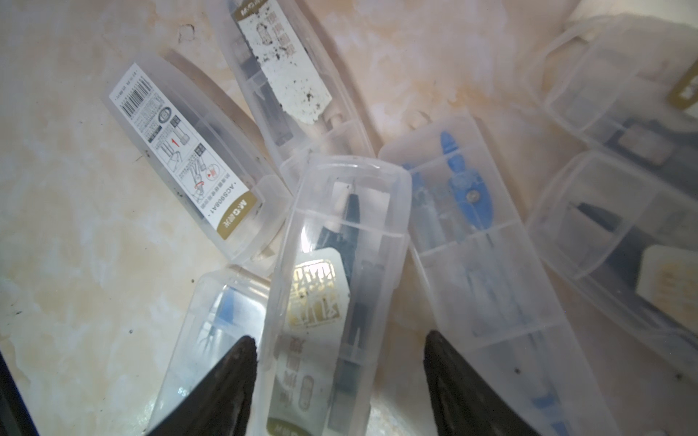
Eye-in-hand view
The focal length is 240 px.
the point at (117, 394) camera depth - 14 centimetres
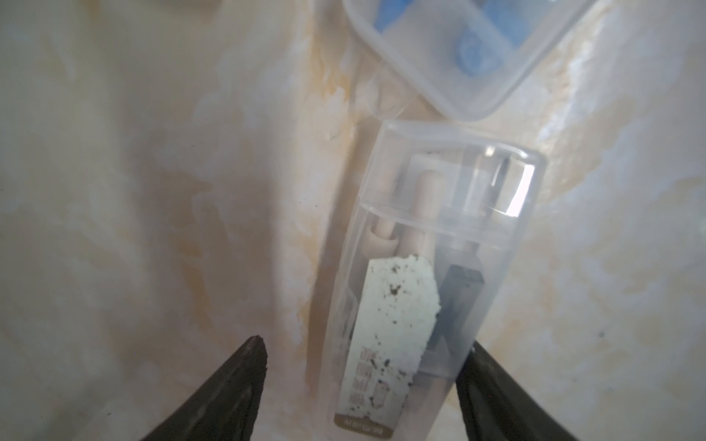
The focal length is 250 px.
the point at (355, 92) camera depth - 7 centimetres
